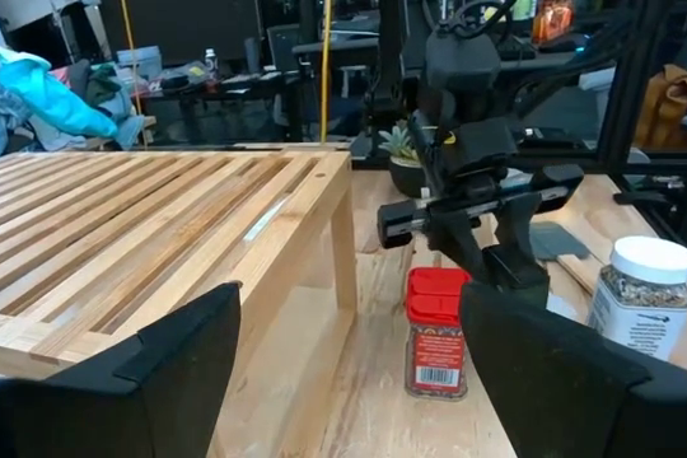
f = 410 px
Input: Suppose the white lid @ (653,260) were carried across to the other side of the gripper. Would the gripper then be to the left of it, as the camera sees it?
Output: no
Input: Suppose the white lid gets bumped leftward in the photo. Does that move it toward the centre?
Output: yes
